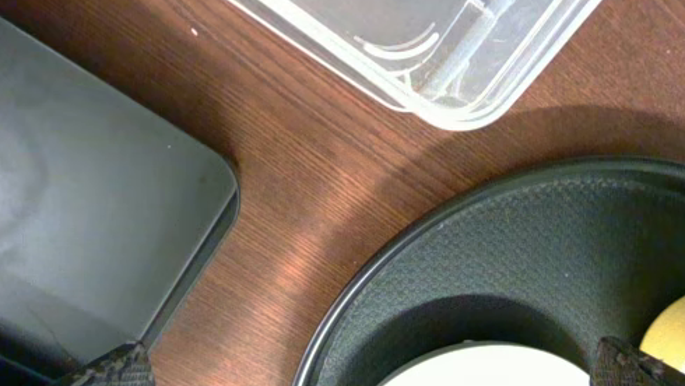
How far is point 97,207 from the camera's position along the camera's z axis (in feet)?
0.83

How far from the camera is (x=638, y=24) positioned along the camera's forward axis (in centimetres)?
24.0

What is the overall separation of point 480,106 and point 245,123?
0.14 metres

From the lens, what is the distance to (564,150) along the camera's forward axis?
254 mm

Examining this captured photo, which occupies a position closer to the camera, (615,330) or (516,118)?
(516,118)

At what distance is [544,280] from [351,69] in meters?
0.17

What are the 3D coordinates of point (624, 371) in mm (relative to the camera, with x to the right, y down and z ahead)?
(52, 33, 79)

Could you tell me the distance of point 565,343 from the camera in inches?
10.77

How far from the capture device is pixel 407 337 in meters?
0.27

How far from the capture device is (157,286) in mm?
262

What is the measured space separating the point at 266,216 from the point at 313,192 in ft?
0.10

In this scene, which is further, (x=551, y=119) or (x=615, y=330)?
(x=615, y=330)

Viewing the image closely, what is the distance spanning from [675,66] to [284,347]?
280mm

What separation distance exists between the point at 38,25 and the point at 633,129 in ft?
1.06

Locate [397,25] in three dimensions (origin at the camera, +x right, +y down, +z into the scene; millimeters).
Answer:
(29, -86, 235)

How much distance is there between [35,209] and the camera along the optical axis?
0.25m

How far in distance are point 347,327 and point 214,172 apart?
0.383 feet

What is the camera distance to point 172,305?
0.871ft

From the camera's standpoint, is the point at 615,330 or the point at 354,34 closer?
the point at 354,34

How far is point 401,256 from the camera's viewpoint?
25.9 centimetres

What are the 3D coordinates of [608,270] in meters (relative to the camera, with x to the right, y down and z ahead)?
(0.163, 0.047, 0.264)
